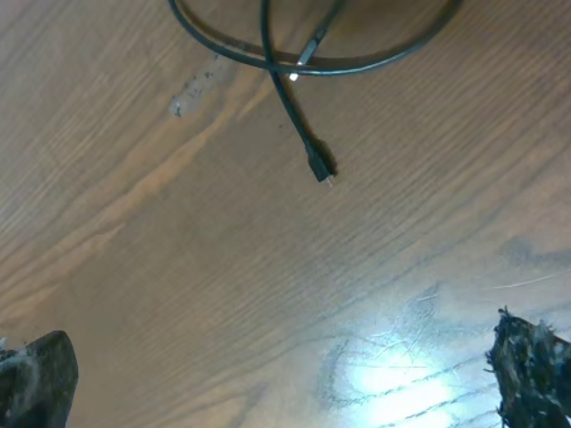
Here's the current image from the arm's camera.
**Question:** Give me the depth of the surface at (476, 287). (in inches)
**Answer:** about 11.0 inches

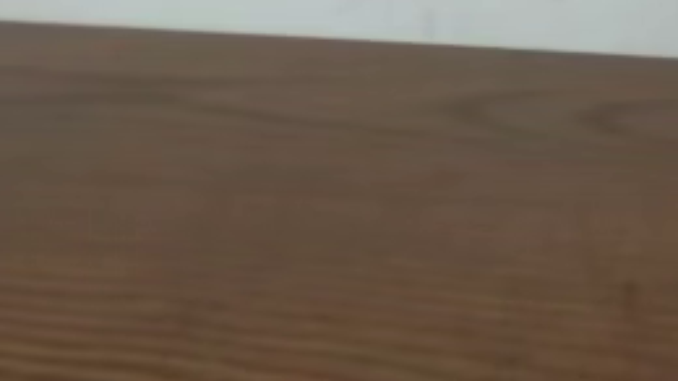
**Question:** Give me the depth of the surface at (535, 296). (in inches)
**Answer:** about 14.7 inches

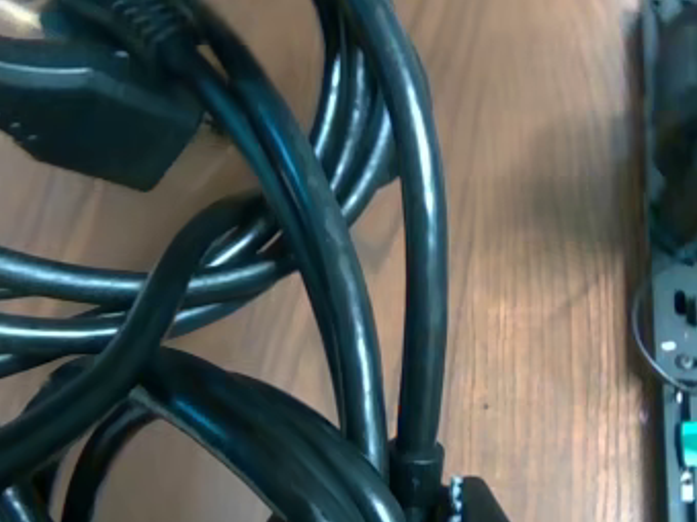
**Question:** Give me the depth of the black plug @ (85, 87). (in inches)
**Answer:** about 4.1 inches

